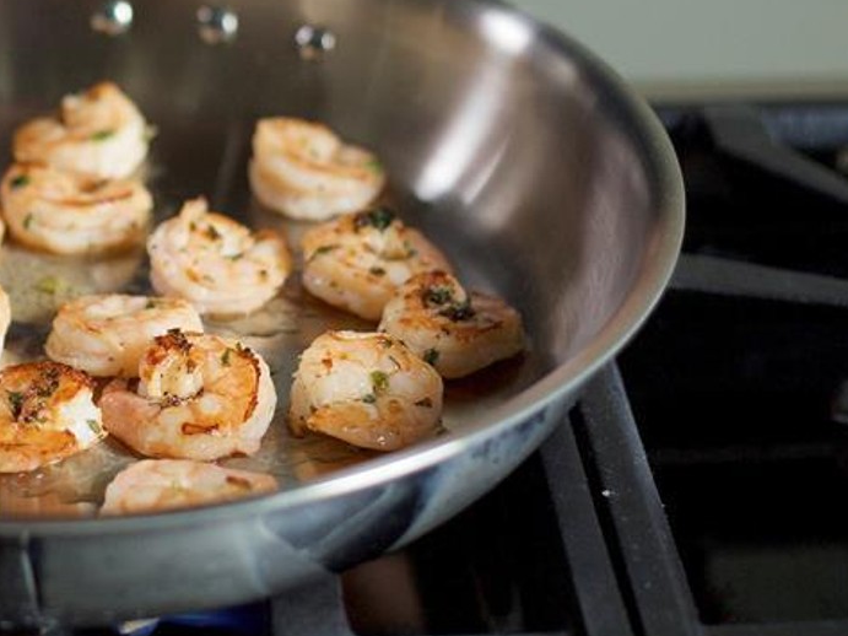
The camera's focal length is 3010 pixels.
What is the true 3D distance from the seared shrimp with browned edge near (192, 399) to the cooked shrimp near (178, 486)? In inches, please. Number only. 1.6
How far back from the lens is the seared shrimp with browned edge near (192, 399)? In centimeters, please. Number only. 71.3
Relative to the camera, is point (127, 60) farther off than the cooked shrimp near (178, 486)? yes
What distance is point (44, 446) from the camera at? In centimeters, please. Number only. 70.6
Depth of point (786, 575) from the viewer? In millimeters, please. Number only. 709
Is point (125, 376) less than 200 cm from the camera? yes
